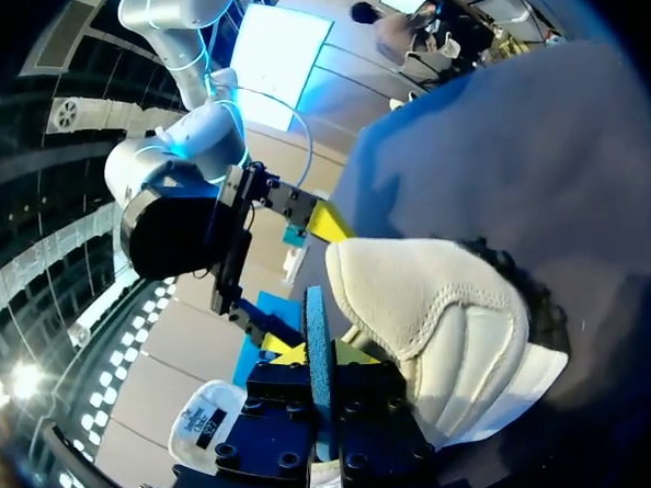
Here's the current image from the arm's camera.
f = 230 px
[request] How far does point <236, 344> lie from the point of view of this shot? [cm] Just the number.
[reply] 207.6
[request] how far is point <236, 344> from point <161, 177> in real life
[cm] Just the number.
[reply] 231.0
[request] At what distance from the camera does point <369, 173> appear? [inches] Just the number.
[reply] 20.8
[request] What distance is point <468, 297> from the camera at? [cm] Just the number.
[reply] 6.3
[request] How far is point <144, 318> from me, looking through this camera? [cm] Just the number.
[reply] 424.0
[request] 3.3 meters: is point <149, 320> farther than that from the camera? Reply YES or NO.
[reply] YES
